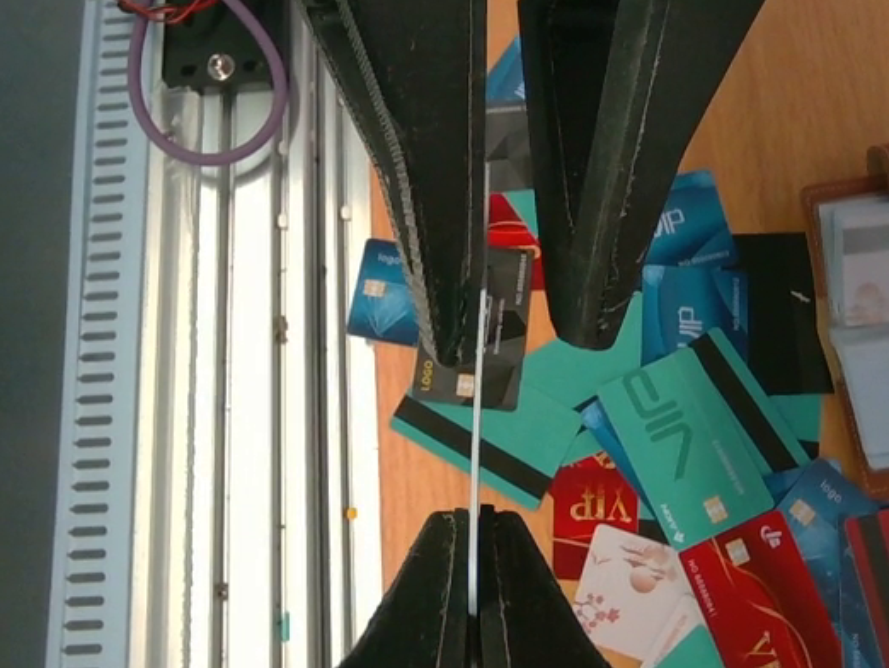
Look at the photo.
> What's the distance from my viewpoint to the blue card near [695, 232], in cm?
35.2 centimeters
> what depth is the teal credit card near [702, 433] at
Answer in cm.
32.6 centimeters
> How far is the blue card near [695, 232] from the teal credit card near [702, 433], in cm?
10.4 centimeters
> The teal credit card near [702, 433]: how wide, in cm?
7.6 centimeters
